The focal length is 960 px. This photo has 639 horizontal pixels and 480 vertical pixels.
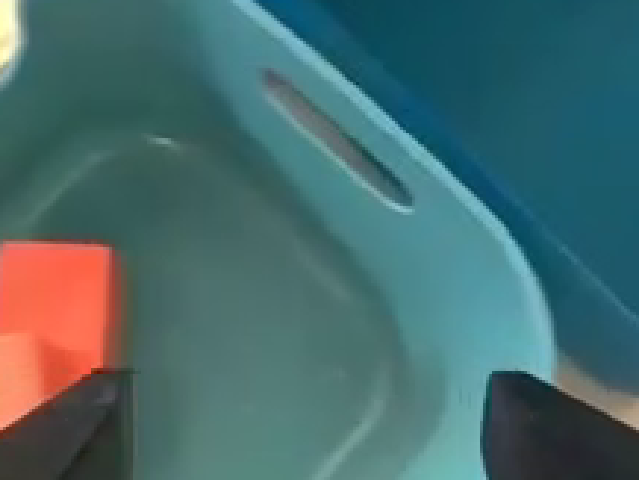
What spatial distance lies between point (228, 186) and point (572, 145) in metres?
0.102

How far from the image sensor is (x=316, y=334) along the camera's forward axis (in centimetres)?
26.4

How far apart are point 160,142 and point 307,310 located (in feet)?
0.205

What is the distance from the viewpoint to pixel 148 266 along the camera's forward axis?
26.2 cm

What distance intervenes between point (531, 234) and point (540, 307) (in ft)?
0.108

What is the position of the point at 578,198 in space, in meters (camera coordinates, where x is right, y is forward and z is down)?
(0.074, 0.283, -0.012)

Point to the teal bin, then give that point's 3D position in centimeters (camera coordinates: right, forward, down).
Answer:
(425, 290), at (2.5, 23.6, 1.2)

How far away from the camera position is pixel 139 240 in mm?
262

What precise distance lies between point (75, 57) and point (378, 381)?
117 mm

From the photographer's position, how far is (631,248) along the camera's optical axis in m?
0.282

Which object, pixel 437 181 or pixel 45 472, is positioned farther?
pixel 437 181

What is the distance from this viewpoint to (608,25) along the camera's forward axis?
0.966 feet

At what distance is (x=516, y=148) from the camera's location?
0.283 m

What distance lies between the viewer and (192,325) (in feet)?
0.854

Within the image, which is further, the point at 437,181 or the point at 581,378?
the point at 581,378

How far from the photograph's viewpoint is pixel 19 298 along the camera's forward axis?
0.750 feet

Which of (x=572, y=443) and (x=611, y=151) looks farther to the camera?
(x=611, y=151)

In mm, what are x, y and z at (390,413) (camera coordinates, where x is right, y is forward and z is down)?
(18, 258, 47)
